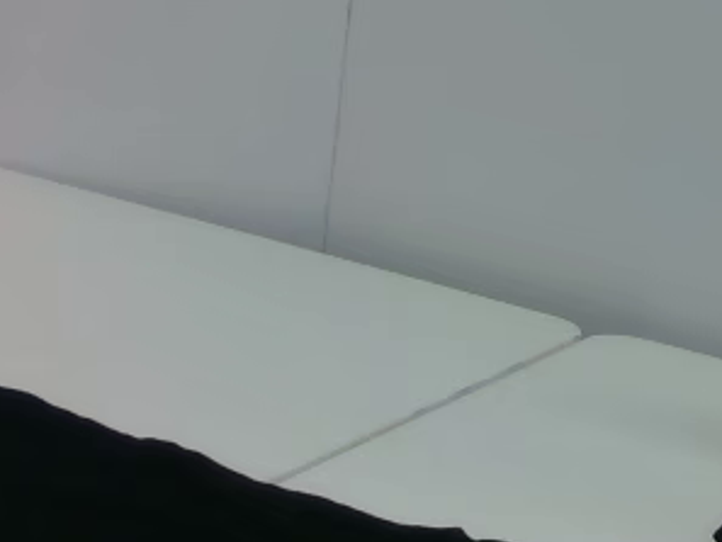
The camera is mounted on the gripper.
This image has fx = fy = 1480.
In camera coordinates, pixel (x=88, y=290) has a depth of 34.3 inches.
Checking pixel (x=54, y=78) against pixel (x=258, y=295), the one with less depth is pixel (x=258, y=295).
Measured from the camera, pixel (x=290, y=81) is 40.3 inches away.
The depth at pixel (x=664, y=137) is 35.3 inches.
The distance between the lens and pixel (x=601, y=8) is 35.6 inches.
The distance from the camera to pixel (x=98, y=10) is 42.9 inches.
From pixel (x=601, y=8) to pixel (x=98, y=10) it is 15.3 inches.
The distance of pixel (x=664, y=137) from pixel (x=54, y=78) is about 18.7 inches.
